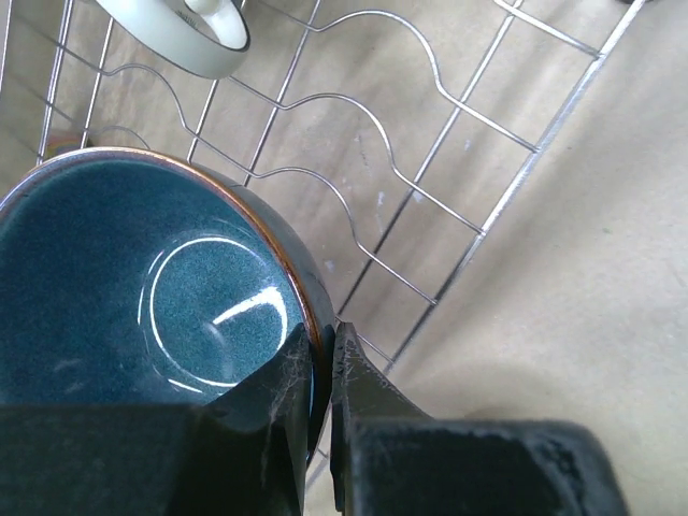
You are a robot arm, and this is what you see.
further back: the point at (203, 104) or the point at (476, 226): the point at (203, 104)
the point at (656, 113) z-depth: 18.1 centimetres
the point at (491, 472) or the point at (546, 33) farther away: the point at (546, 33)
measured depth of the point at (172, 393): 17.9 centimetres
